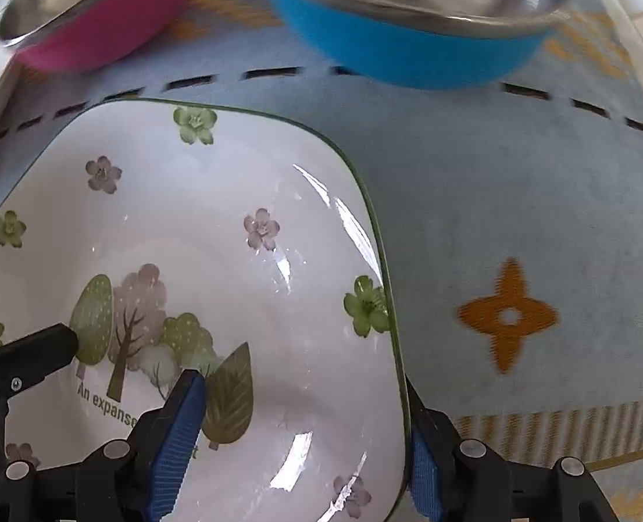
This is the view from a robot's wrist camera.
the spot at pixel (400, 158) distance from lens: 0.127 meters
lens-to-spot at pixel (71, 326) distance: 0.125 meters
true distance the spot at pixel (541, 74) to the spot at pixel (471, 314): 0.117 meters
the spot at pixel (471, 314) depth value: 0.117 meters
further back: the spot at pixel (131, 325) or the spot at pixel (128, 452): the spot at pixel (131, 325)
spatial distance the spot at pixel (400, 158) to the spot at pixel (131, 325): 0.120 meters
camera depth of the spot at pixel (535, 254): 0.117 meters
